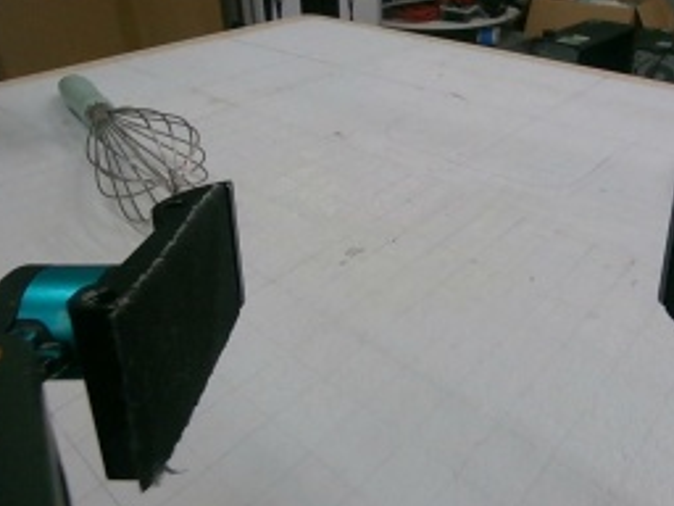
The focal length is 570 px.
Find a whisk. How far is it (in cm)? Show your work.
Pixel: (146, 154)
Edge pixels: (88, 155), (181, 118)
Span in the image = √((181 - 88)² + (155 - 118)²) = 100 px
True span ≈ 7.2 cm
Distance from the camera = focal length × true span / span in the image = 570 × 7.2 / 100 = 41.0 cm
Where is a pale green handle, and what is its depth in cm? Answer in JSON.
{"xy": [80, 93], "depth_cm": 43.8}
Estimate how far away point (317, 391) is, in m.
0.202
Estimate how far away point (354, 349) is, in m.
0.220
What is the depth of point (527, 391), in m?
0.202
